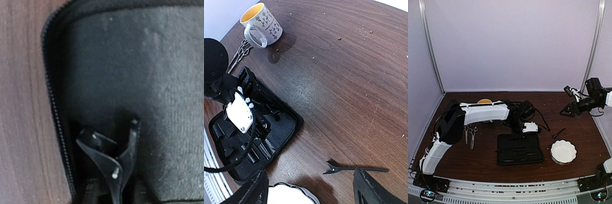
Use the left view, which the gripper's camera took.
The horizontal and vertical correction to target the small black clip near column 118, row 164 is 0.001m to the right and 0.021m up.
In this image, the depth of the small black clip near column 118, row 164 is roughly 0.081m.
